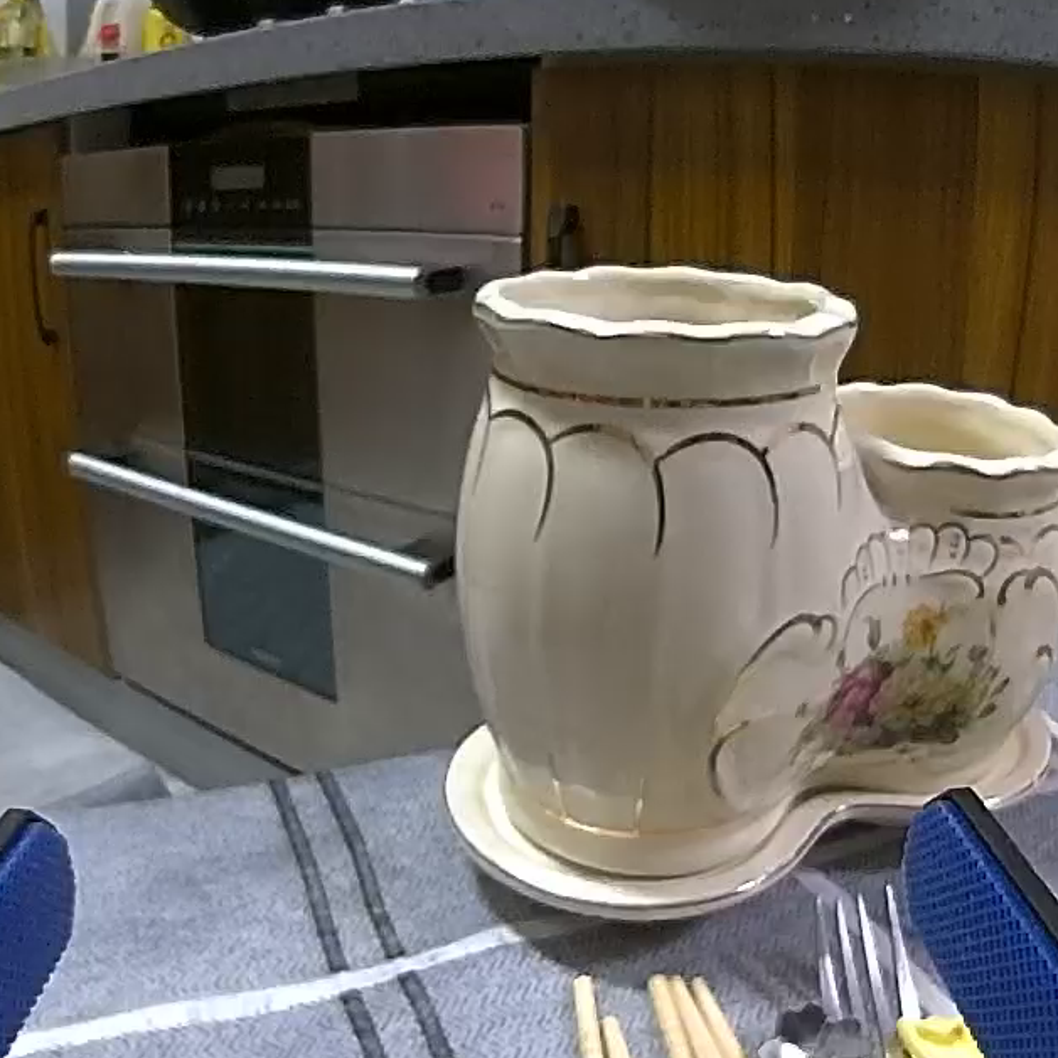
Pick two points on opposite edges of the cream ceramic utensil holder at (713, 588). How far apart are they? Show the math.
Actual size: about 15.0 cm
Opposite edges: (751, 893), (773, 278)
Size in the image = sqrt((773 - 751)^2 + (893 - 278)^2) = 615 px
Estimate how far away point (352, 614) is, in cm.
87.9
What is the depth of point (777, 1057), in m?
0.201
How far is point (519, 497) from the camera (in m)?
0.214
